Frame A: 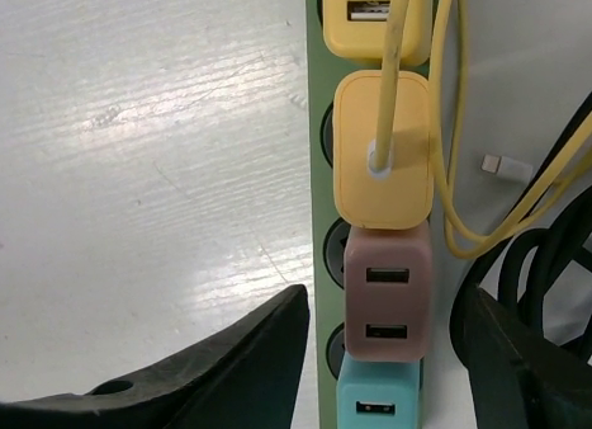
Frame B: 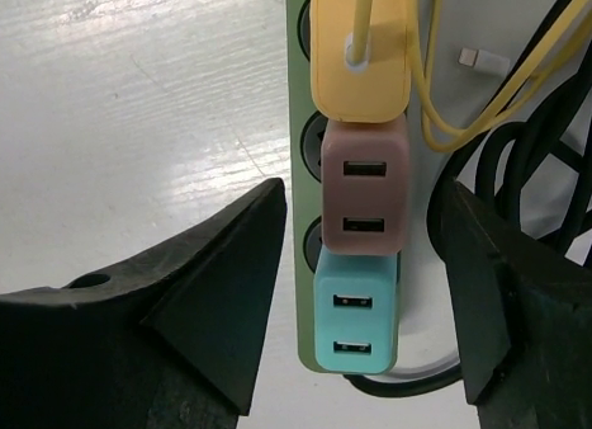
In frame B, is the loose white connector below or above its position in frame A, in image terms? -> above
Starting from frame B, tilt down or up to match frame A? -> up
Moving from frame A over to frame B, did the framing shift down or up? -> down
